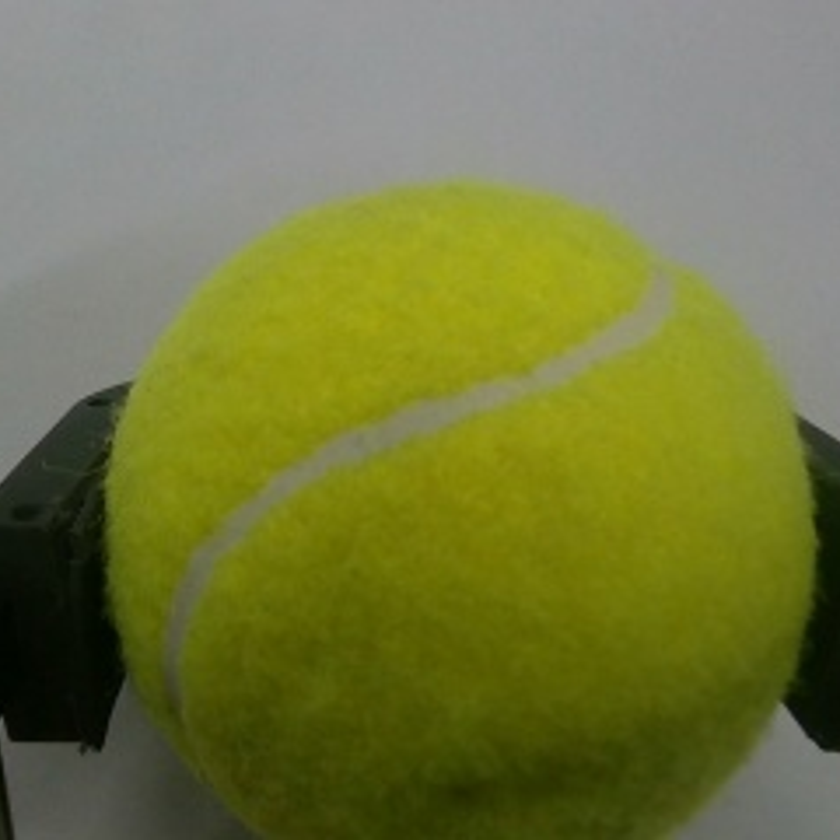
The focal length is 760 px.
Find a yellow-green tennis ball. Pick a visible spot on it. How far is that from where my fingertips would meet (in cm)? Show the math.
Where the fingertips would meet: at (407, 433), depth: about 11.2 cm
Yellow-green tennis ball: at (460, 516), depth: about 5.6 cm
Ahead = object depth - fingertip depth = 5.6 - 11.2 = -5.6 cm
Right of the fingertips: about -0.1 cm
Down from the fingertips: about 0.5 cm
Straight-line distance = sqrt(ahead^2 + right^2 + down^2) = sqrt((-5.6)^2 + (-0.1)^2 + 0.5^2) = 5.6 cm
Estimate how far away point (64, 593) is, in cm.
7.2
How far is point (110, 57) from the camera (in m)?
0.134
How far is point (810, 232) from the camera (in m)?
0.146
